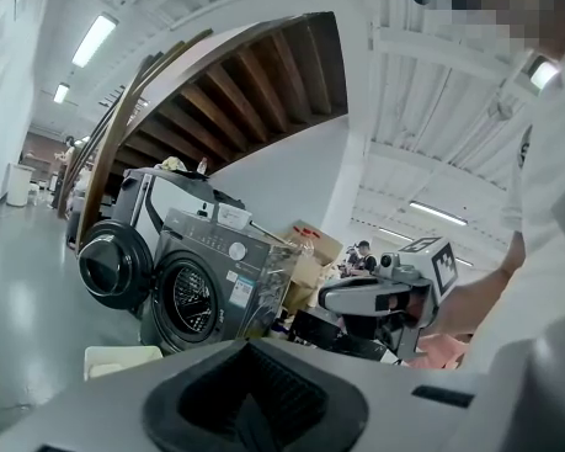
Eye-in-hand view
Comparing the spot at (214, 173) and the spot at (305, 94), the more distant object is the spot at (214, 173).
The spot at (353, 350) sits 0.8 m from the camera.
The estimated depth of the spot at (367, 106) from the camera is 1.7 m.
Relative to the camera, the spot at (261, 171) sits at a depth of 2.3 m.
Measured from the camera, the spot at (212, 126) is 1.9 m away.
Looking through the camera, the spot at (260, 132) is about 2.1 m away.
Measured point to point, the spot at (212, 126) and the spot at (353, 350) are 2.3 m apart.
